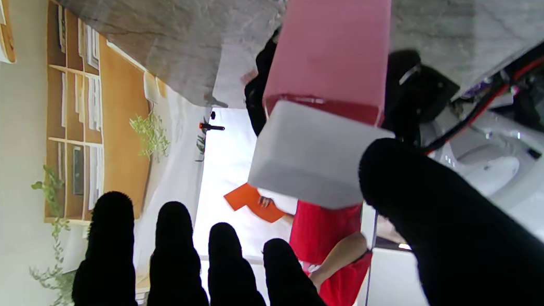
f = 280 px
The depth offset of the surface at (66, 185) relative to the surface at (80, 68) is -2 inches.
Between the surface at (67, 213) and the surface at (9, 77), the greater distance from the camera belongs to the surface at (67, 213).
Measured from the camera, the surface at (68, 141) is 16 inches away.
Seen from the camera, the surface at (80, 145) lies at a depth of 17 inches.
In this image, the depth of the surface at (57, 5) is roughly 16 inches.
